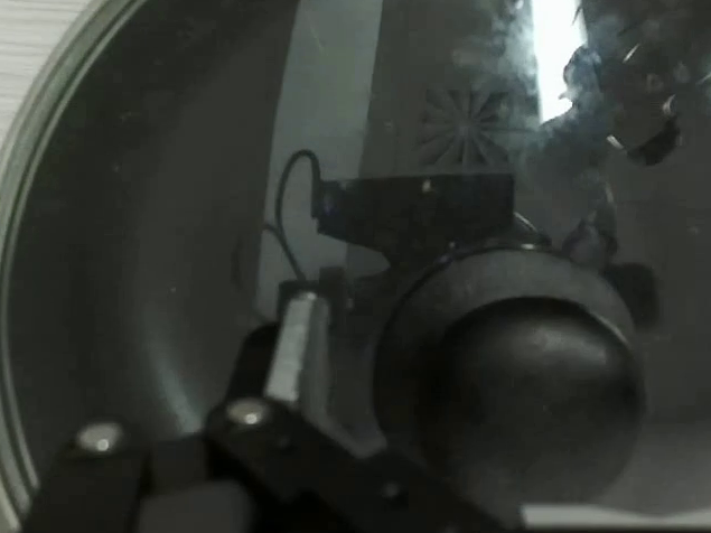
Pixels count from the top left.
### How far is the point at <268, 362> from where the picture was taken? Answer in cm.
13.7 centimetres

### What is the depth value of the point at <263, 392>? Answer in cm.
12.7 centimetres

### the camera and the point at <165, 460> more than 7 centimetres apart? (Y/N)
Y

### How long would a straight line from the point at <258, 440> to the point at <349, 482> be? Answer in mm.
20 millimetres

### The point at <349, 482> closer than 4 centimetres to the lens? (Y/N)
N

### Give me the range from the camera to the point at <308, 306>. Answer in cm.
15.1 centimetres

